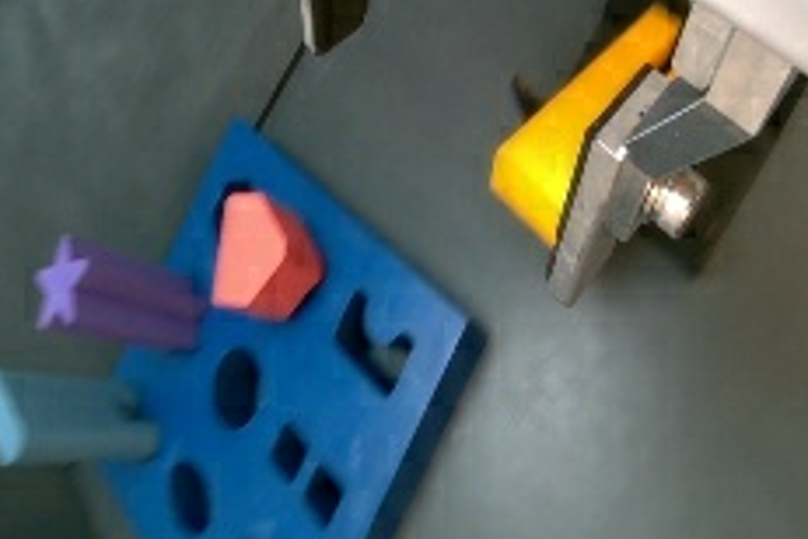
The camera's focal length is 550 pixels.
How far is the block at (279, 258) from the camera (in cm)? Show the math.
True span ≈ 6.2 cm
Edge pixels: (218, 250), (318, 263)
Apparent span = √((318 − 218)² + (263 − 250)²) = 101 px
Distance = focal length × true span ÷ apparent span = 550 × 6.2 ÷ 101 = 33.8 cm
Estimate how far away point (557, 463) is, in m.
0.335
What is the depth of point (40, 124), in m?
0.430
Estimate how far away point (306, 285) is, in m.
0.352
